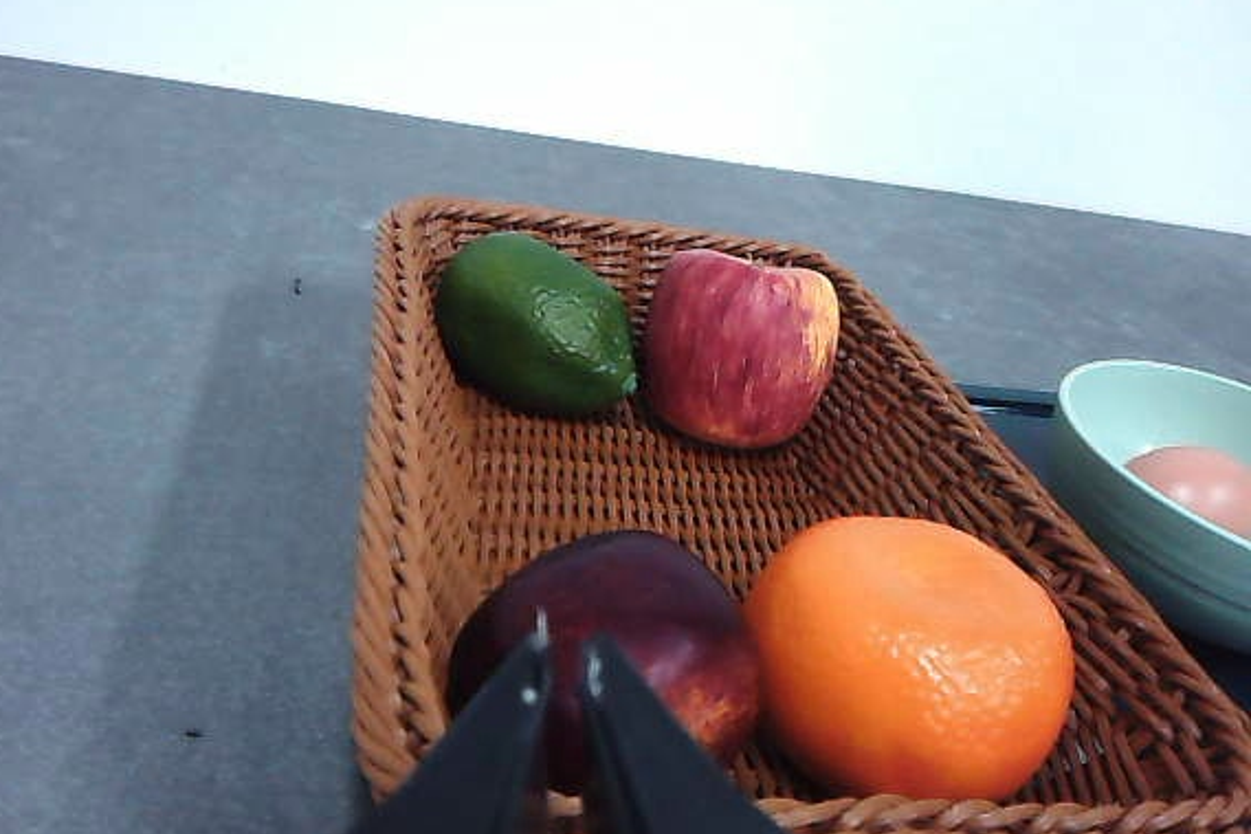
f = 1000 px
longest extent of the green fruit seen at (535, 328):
0.081 m.
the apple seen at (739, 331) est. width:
0.068 m.
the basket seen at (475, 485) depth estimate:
0.330 m.
